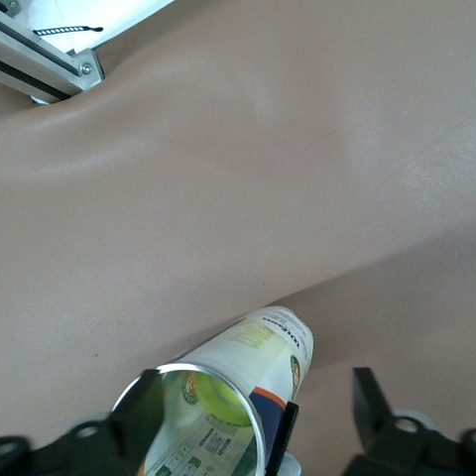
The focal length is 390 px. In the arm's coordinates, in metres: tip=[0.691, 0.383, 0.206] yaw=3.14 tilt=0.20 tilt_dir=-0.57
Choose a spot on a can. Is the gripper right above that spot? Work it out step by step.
Can: pixel (257, 348)
Spot straight below the gripper: (307, 300)
Offset right in the picture ≈ -0.014 m
Offset up in the picture ≈ -0.004 m
Picture right, in the arm's axes = (cos(yaw), sin(yaw)) = (cos(3.14), sin(3.14)) = (-1.000, 0.002)
Picture up, in the arm's axes = (-sin(yaw), cos(yaw)) = (-0.002, -1.000)
Move = offset right · picture right + offset up · picture up = -0.014 · (-1.000, 0.002) + (-0.004) · (-0.002, -1.000) = (0.014, 0.004) m
New position = tip + move = (0.691, 0.383) + (0.014, 0.004) = (0.705, 0.387) m
Distance to move = √(0.014² + 0.004²) = 0.015 m
Lined up (within 0.02 m)? 0.015 < 0.02, so yes
